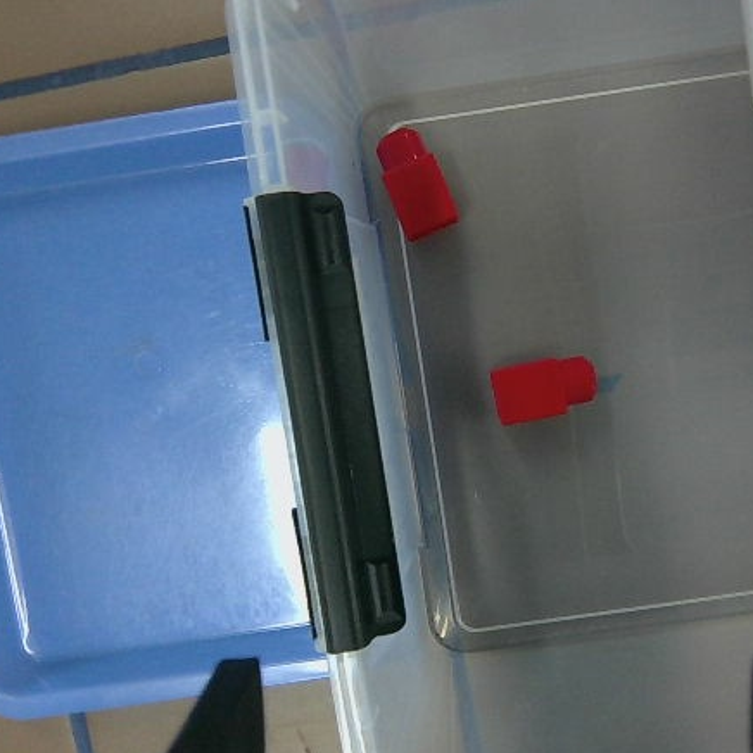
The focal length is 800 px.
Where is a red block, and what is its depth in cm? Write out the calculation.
Position in the image: (417, 183)
Opposite edges: (394, 132), (434, 230)
Span in pixels = sqrt((434 - 394)^2 + (230 - 132)^2) = 106 px
Physical span ≈ 5.8 cm
Depth = focal length * physical span / span in pixels = 800 * 5.8 / 106 = 43.8 cm
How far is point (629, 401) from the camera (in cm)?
47.5
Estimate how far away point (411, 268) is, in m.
0.469
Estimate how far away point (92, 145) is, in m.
0.442
